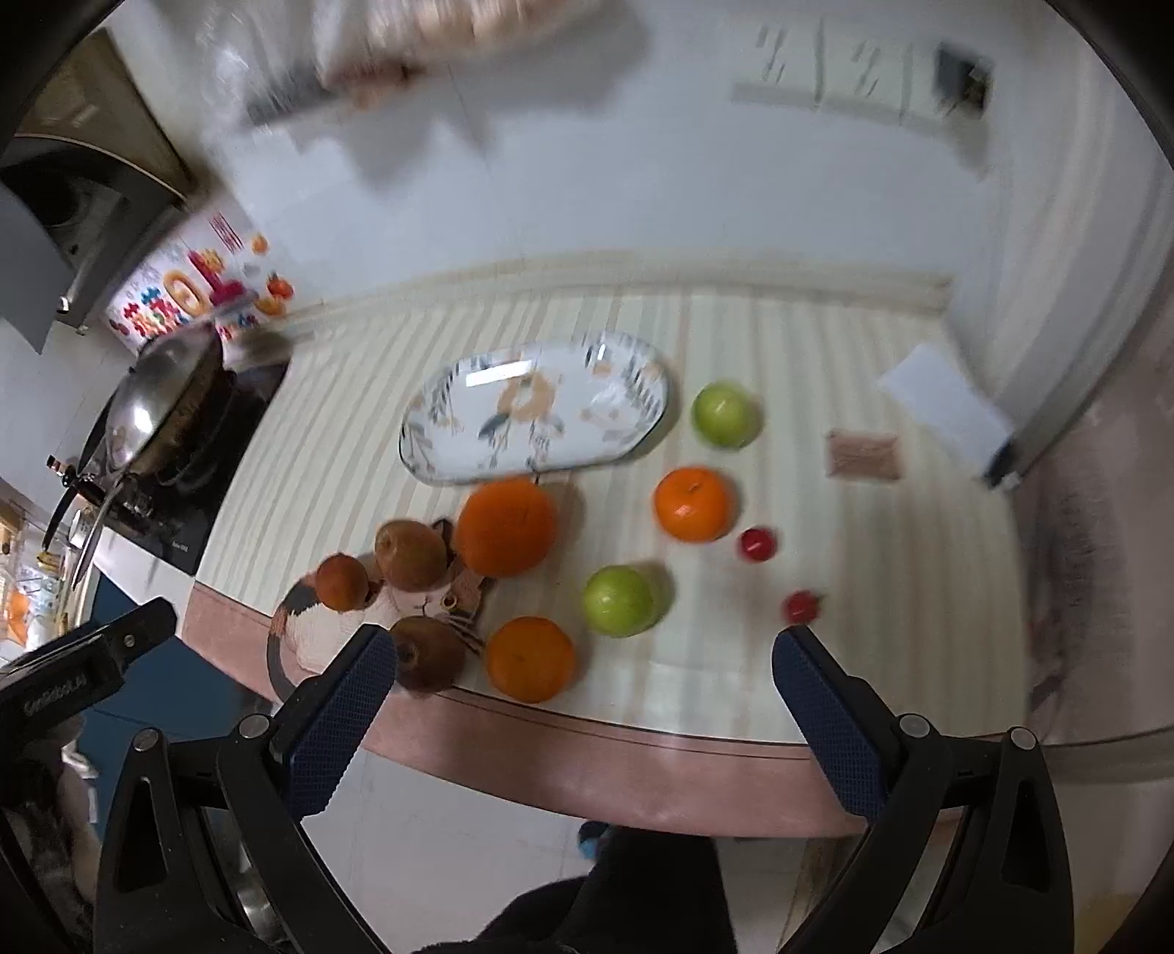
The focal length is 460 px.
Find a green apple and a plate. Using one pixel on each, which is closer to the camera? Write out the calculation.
Green apple: pixel (617, 594), depth ≈ 30.4 cm
Plate: pixel (540, 405), depth ≈ 45.8 cm
Depths: 30.4 < 45.8
Answer: green apple
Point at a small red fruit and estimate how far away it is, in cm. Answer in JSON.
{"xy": [756, 541], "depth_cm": 33.3}
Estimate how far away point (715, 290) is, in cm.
50.0
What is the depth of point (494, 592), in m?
0.381
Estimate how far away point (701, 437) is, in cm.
38.9
